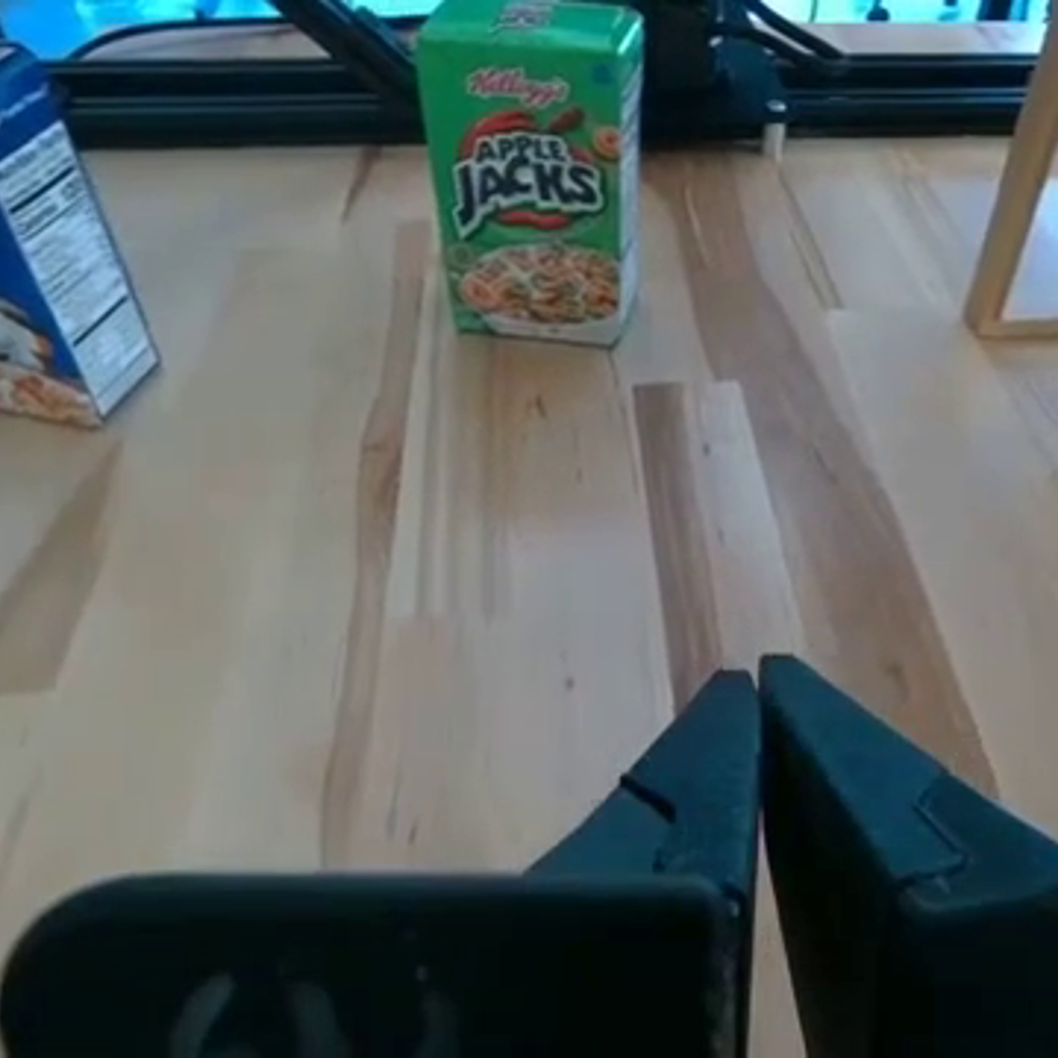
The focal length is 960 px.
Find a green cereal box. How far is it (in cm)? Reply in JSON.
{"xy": [524, 60], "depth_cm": 32.4}
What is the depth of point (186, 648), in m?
0.292
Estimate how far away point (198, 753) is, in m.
0.268
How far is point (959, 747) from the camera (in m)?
0.278
